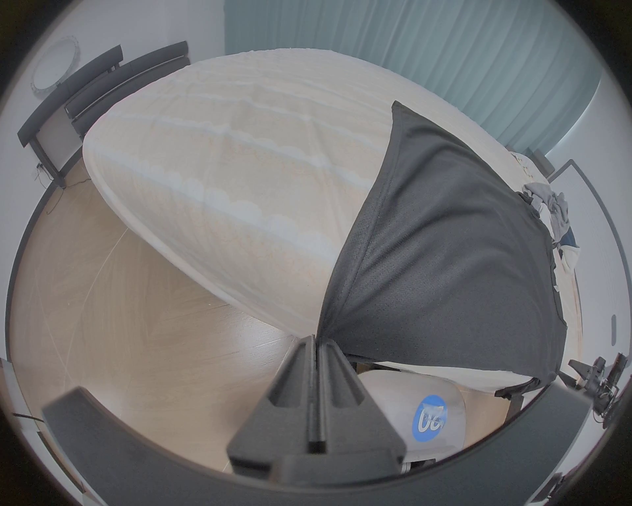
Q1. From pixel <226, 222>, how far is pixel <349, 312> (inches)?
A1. Around 4.2 inches

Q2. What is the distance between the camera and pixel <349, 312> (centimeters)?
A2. Around 11.0 centimeters

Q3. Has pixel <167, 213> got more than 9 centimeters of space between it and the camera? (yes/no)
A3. Yes

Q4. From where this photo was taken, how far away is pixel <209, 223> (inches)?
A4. Around 4.5 inches

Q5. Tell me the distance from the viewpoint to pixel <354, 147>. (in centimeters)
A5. Around 16.4 centimeters

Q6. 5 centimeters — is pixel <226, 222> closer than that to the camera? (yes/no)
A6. No

